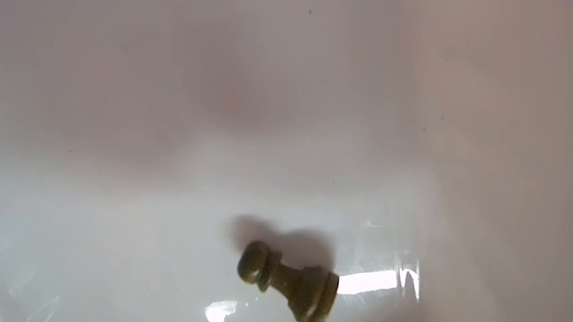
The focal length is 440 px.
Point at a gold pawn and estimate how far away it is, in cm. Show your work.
Position in the image: (311, 284)
Endpoints: (242, 255), (331, 306)
Apparent size = sqrt((331 - 242)**2 + (306 - 255)**2) = 103 px
True size ~ 2.9 cm
Depth = focal length * true size / apparent size = 440 * 2.9 / 103 = 12.4 cm
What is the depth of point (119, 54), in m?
0.116
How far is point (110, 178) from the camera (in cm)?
12.6
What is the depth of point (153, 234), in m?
0.131
